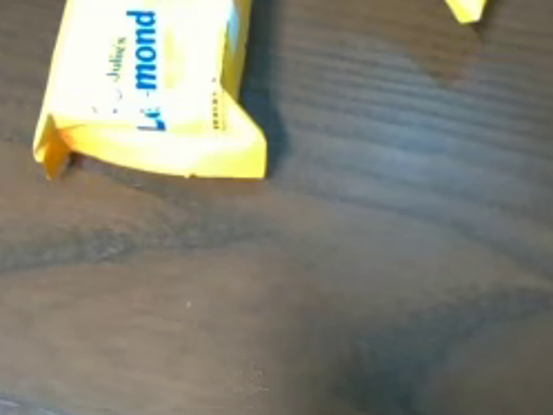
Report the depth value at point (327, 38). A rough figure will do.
221 millimeters

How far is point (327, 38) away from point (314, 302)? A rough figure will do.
84 millimeters

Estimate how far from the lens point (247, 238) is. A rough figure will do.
196 millimeters

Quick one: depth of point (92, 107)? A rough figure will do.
192 millimeters

